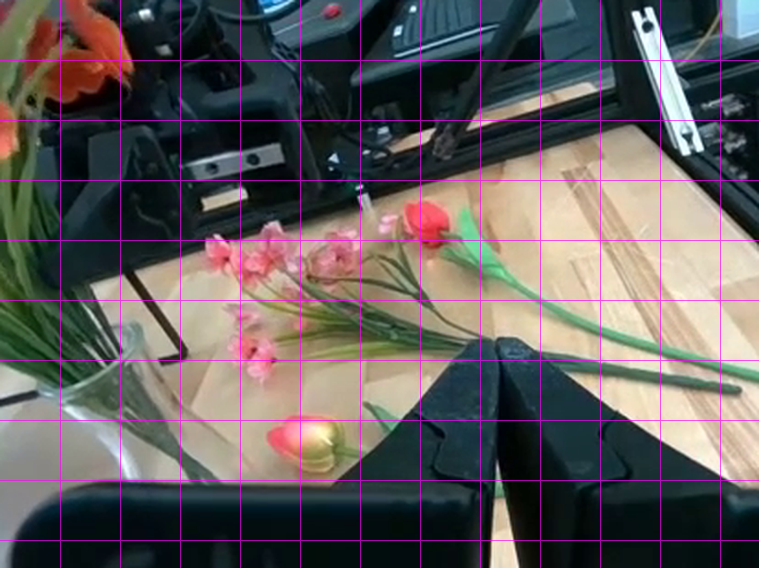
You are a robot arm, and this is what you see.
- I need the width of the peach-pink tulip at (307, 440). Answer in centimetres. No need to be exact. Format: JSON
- {"value_cm": 3}
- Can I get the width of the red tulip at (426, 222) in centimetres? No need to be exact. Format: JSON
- {"value_cm": 4}
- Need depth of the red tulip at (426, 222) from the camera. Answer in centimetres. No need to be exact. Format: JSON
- {"value_cm": 52}
